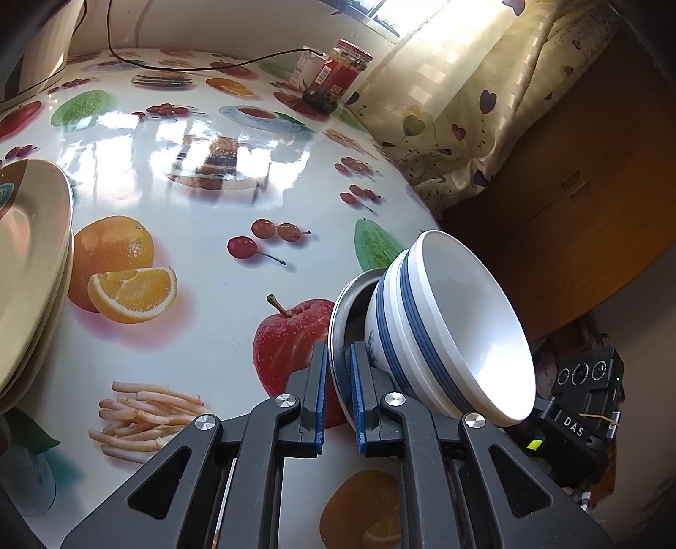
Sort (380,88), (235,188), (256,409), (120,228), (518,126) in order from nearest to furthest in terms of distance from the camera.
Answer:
(256,409), (120,228), (235,188), (380,88), (518,126)

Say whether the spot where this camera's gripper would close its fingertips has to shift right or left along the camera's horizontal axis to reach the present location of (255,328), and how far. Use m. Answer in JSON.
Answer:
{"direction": "left", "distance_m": 0.045}

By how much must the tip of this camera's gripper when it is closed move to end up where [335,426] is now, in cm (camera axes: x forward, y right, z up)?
(0.5, 0.0, -4.9)

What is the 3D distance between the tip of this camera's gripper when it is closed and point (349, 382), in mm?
21

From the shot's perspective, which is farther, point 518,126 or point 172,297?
point 518,126

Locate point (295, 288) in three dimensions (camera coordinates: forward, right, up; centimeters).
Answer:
(17.1, -2.7, -0.3)

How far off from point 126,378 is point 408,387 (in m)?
0.13

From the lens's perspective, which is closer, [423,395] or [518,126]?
[423,395]

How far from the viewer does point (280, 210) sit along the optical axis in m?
0.20

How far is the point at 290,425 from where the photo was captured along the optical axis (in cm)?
7.2

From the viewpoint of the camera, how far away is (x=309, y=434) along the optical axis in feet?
0.23

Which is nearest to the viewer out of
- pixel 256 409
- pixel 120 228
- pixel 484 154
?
pixel 256 409

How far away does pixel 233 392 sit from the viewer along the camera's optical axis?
11.7 cm

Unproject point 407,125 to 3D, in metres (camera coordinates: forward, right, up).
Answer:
(0.481, 0.157, 0.348)

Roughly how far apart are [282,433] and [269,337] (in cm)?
7.9

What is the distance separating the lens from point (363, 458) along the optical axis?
132mm

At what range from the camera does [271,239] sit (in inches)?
7.06

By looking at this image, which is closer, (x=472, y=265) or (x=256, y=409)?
(x=256, y=409)

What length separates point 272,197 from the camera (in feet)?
0.66

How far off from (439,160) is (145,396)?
0.70 meters

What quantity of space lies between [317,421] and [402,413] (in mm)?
27

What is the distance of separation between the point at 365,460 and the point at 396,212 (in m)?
0.27

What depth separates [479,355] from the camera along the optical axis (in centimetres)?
15.4

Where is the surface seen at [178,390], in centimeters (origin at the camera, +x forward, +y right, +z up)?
(10.1, -7.6, -5.1)

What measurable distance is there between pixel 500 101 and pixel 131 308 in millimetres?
686

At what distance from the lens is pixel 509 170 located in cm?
75.9

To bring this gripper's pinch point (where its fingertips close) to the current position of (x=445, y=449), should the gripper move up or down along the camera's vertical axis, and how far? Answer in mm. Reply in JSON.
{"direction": "down", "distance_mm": 17}
